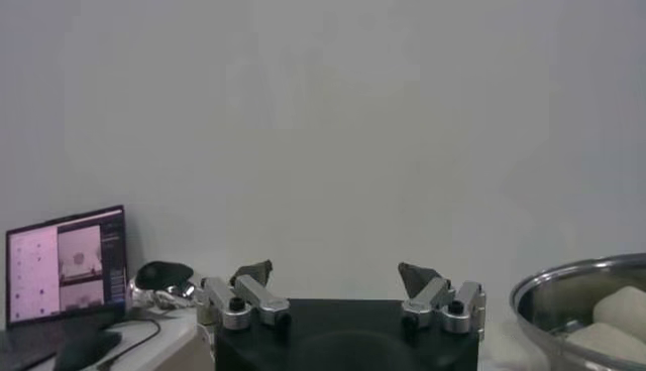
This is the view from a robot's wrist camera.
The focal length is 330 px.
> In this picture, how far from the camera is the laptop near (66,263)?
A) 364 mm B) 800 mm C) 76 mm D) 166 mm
B
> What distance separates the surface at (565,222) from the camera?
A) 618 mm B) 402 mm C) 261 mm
A
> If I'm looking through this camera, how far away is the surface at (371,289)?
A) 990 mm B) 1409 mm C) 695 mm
C
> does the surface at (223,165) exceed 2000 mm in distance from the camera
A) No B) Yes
A
